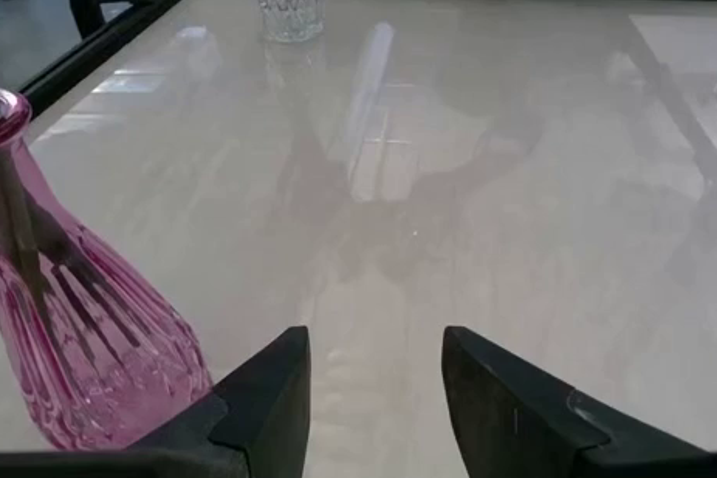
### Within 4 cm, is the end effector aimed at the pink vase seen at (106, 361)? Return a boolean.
false

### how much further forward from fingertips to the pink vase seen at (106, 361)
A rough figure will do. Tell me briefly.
Still 5 cm.

